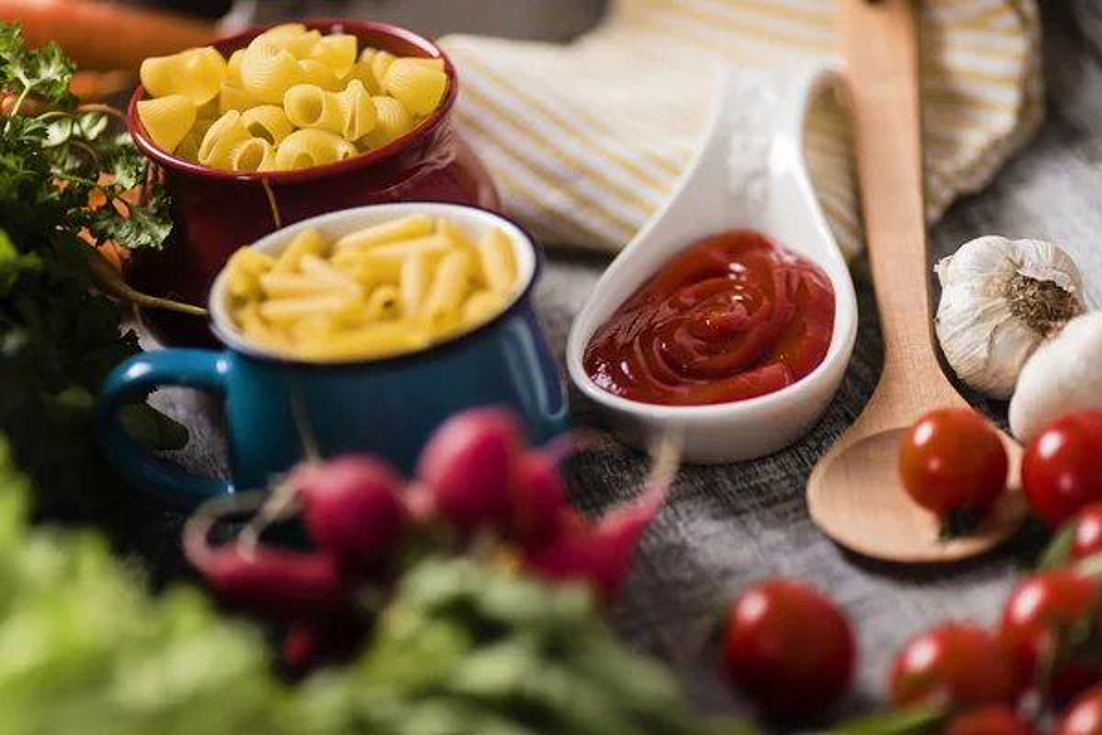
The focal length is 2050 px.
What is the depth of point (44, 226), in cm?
51.9
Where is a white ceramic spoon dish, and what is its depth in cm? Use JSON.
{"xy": [709, 206], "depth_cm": 58.7}
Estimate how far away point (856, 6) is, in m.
0.666
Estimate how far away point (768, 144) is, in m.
0.600
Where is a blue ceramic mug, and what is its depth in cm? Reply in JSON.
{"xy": [342, 388], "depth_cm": 45.7}
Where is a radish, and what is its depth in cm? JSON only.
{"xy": [263, 568], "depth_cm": 41.7}
